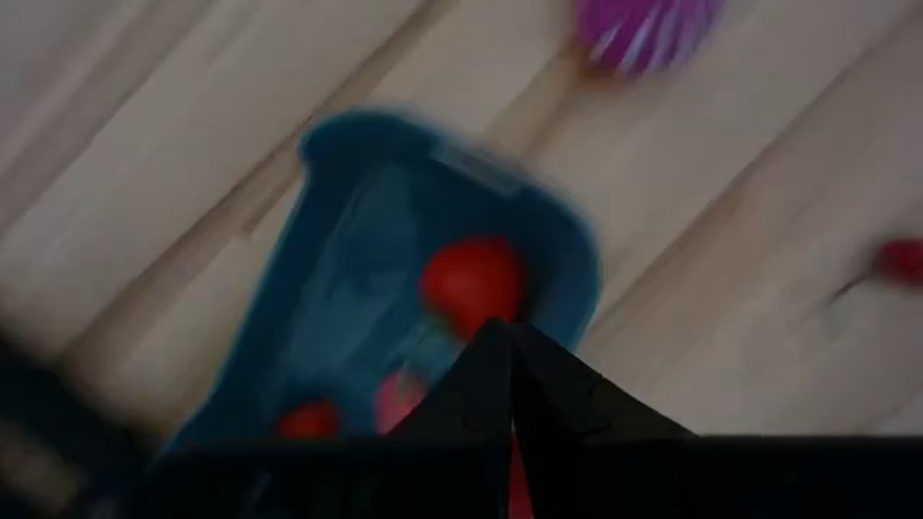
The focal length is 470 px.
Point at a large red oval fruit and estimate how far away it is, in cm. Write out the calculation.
Location: (472, 283)
Edges: (428, 306), (520, 264)
Size in pixels = sqrt((520 - 428)**2 + (306 - 264)**2) = 101 px
Real size ~ 3.9 cm
Depth = focal length * real size / size in pixels = 470 * 3.9 / 101 = 18.1 cm
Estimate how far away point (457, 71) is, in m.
0.193
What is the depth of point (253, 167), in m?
0.196
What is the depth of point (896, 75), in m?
0.198
